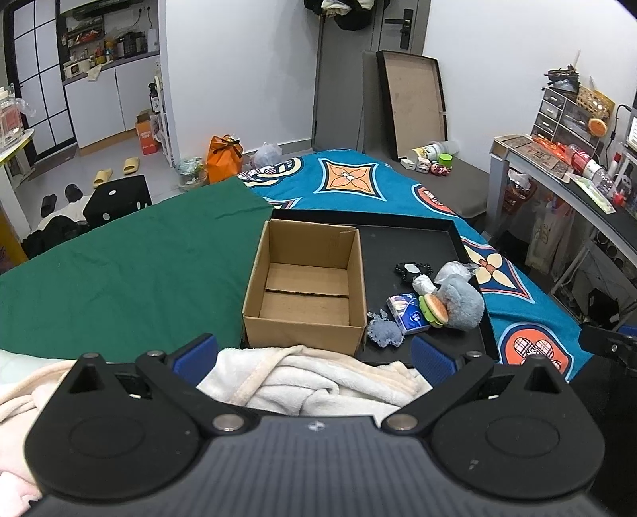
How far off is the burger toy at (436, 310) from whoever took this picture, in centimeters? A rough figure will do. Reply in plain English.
I'd estimate 43 centimetres.
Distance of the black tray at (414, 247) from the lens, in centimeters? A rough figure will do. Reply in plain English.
The black tray at (414, 247) sits about 60 centimetres away.
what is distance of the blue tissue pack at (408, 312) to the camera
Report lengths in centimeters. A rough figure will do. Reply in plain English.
Estimated at 46 centimetres.
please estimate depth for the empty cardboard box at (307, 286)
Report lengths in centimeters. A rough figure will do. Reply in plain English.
The depth is 51 centimetres.
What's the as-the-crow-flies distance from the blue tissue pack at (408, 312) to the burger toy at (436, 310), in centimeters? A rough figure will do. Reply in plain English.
That's roughly 5 centimetres.
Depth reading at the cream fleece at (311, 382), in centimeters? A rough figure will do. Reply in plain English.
The depth is 33 centimetres.
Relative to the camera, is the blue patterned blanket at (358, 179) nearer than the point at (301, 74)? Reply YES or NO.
YES
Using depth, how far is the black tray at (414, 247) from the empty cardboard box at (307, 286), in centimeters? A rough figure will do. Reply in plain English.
I'd say 26 centimetres.
